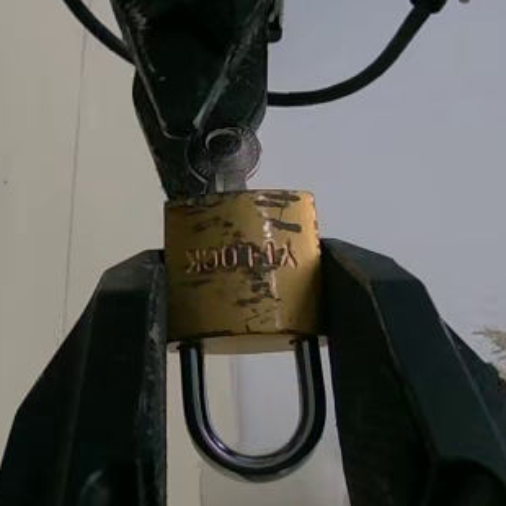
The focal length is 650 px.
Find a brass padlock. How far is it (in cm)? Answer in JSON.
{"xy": [242, 266], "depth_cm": 9.2}
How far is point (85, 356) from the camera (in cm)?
7.1
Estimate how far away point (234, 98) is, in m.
0.109
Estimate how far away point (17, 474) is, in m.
0.062
